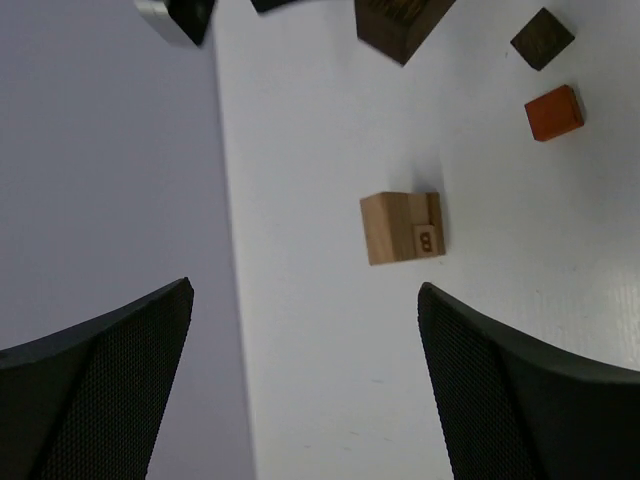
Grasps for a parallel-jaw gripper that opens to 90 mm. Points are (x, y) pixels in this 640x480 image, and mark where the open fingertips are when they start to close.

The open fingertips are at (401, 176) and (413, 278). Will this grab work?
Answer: Yes

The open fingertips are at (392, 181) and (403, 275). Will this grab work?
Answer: Yes

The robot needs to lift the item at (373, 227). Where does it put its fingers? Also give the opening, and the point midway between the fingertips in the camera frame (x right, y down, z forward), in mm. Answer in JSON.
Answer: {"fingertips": [[383, 189], [414, 271]], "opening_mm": 81, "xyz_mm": [72, -12, 349]}

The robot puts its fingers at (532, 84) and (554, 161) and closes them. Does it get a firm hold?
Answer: Yes

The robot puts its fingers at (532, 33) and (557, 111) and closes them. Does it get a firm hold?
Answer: No

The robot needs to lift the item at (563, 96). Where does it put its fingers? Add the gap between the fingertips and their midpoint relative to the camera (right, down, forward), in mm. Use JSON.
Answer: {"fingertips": [[520, 132], [598, 97]], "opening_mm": 54, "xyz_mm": [175, -93, 285]}

